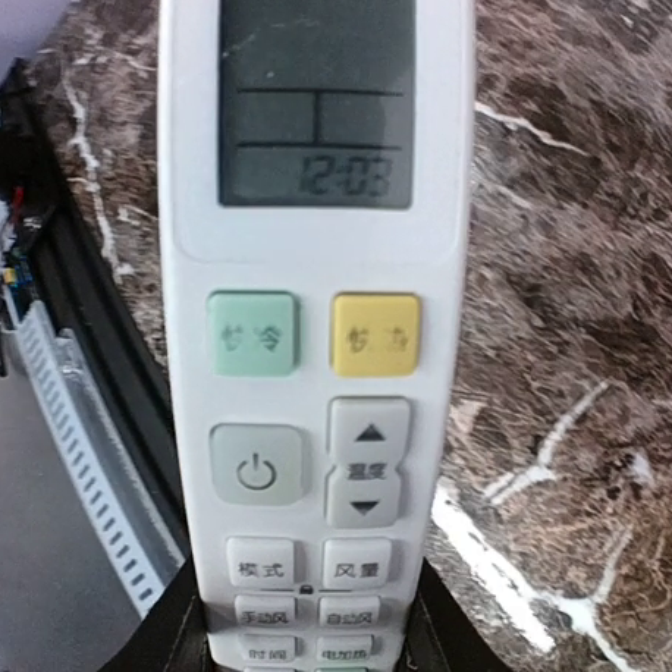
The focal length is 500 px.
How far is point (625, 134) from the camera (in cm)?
17.7
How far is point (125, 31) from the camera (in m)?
0.375
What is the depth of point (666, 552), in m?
0.152
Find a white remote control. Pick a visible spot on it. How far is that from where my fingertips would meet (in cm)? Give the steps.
Where the fingertips would meet: at (307, 576), depth ≈ 9.4 cm
White remote control: at (314, 129), depth ≈ 5.2 cm
Forward = object depth − fingertip depth = 5.2 − 9.4 = -4.2 cm
Right of the fingertips ≈ 0.1 cm
Down from the fingertips ≈ -7.3 cm
Distance = √(forward² + right² + down²) = √((-4.2)² + 0.1² + (-7.3)²) = 8.4 cm
